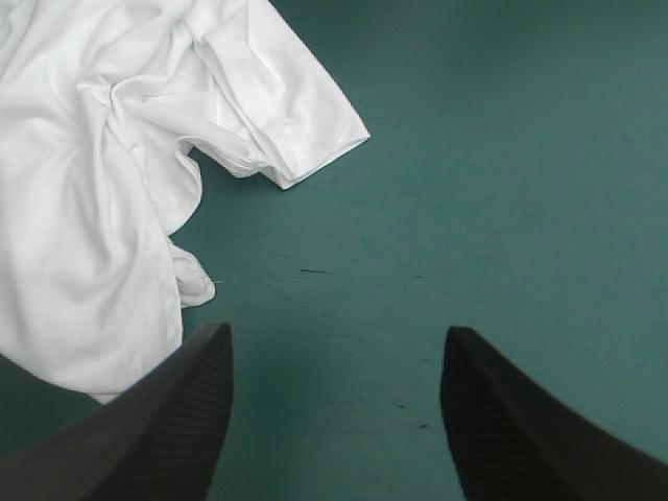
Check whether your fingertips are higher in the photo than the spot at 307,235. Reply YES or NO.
NO
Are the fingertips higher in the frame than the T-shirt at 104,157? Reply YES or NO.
NO
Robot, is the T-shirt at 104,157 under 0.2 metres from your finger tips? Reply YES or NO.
NO
